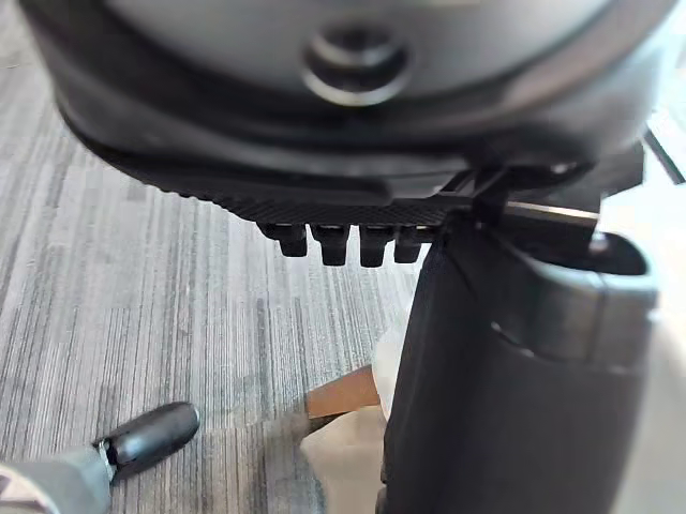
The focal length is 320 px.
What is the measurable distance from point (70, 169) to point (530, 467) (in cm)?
85.4

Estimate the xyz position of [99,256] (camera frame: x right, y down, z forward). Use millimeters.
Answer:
(-471, -32, 580)

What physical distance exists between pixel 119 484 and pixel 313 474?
300 millimetres

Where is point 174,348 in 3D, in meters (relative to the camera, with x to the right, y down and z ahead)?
(-0.324, 0.132, 0.564)

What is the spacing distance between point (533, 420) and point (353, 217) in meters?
0.055

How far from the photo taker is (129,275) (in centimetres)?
58.3

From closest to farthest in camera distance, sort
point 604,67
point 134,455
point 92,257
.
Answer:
point 604,67 < point 134,455 < point 92,257

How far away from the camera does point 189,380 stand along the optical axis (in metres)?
0.553

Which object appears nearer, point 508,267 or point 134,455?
point 508,267

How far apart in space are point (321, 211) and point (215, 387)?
1.918 feet

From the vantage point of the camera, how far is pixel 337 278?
0.729 meters

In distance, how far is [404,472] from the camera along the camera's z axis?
0.065 metres

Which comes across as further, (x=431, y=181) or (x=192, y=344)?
(x=192, y=344)

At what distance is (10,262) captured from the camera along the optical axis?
1.735ft

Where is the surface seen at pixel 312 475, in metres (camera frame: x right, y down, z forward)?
(-0.080, 0.360, 0.568)

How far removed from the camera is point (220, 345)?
592mm

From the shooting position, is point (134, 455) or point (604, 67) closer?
point (604, 67)

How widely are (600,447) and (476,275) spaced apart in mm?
30

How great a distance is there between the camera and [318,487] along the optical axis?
1.850 feet

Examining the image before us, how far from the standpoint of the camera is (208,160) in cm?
5.3

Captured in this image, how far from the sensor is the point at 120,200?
628 millimetres

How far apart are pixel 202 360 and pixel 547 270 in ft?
2.061

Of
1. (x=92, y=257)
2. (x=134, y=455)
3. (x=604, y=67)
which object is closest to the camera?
(x=604, y=67)
